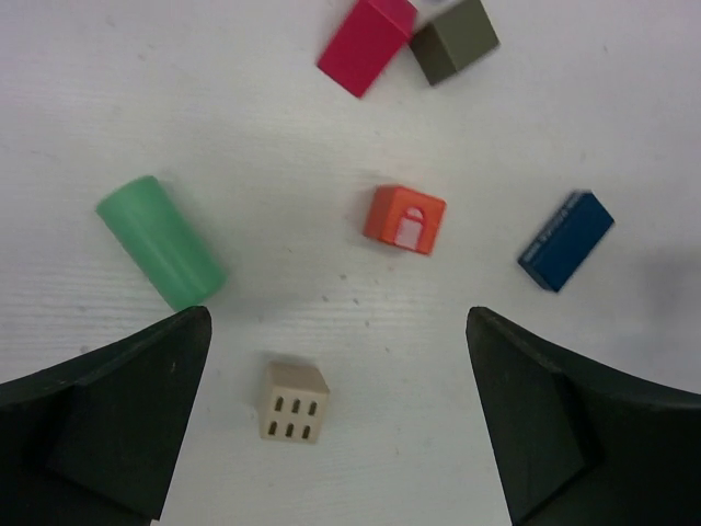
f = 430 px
To narrow the gap between the olive block at x=454, y=39 and the tan block at x=294, y=402 by nudging only the tan block at x=294, y=402, which side of the tan block at x=294, y=402 do you touch, left or right, in the camera's view? left
When the orange-red block at x=405, y=218 is spotted before the green cylinder at x=161, y=241 during a straight side-to-side glance across the photo, toward which side, left or right, is the glance moving? left
If the wrist camera were remounted upside down, on which side of the gripper would the blue block at x=565, y=240 show up in its photos, right or left? left
Suppose you trimmed away the left half of the picture. Would most of the blue block at x=565, y=240 remain? yes
